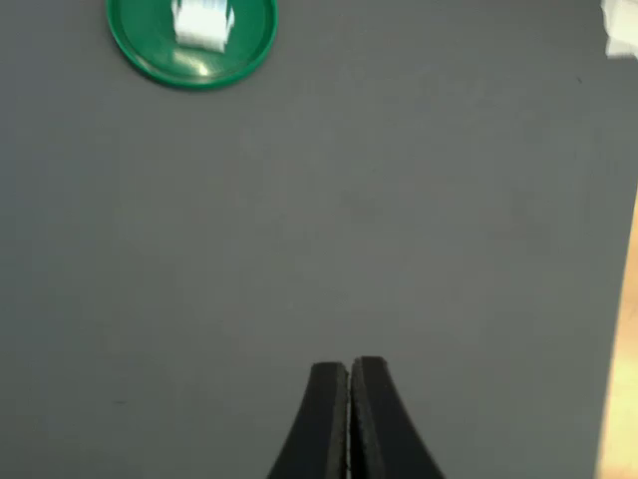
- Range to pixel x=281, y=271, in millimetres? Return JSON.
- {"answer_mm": 300}
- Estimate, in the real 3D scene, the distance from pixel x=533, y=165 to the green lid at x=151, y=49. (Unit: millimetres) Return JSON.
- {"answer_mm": 216}
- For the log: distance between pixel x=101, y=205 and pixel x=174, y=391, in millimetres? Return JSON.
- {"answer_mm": 95}
